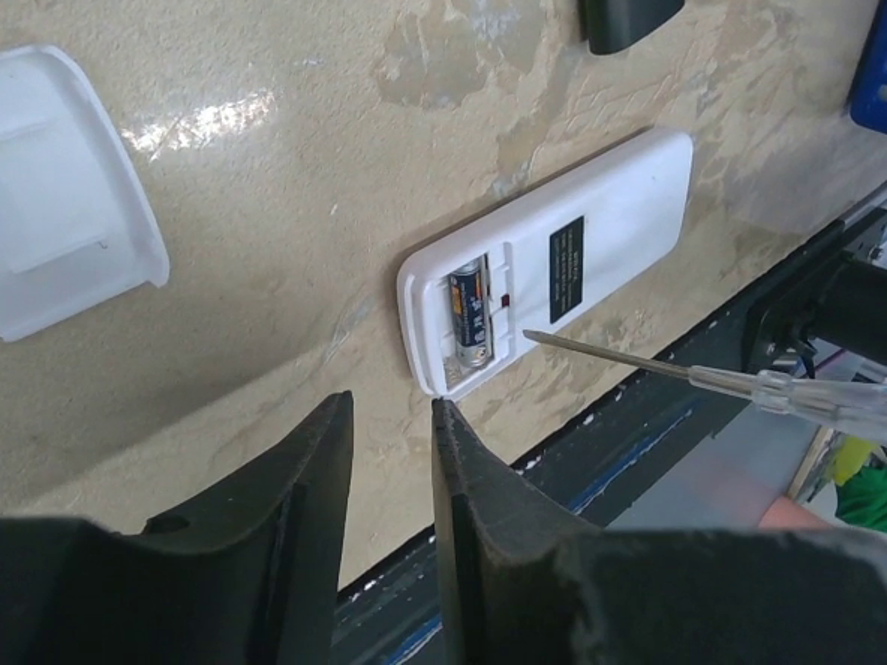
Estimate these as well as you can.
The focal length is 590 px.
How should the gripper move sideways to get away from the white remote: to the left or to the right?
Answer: left
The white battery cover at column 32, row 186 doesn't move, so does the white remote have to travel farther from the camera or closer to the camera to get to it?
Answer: closer
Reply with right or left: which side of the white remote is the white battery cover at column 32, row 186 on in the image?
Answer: left
